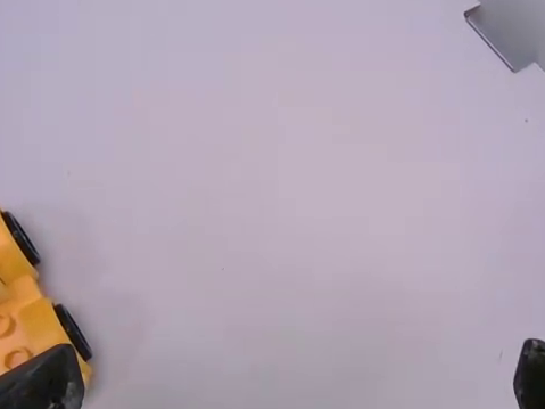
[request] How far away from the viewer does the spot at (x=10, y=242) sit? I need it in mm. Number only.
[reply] 185
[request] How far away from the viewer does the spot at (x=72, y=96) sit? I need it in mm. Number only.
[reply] 249
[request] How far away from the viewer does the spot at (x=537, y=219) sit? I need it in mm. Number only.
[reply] 287
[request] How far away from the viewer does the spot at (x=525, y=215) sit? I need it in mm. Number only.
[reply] 285
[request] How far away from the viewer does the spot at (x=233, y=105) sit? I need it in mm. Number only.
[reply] 269
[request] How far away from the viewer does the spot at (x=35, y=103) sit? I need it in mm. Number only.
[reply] 243
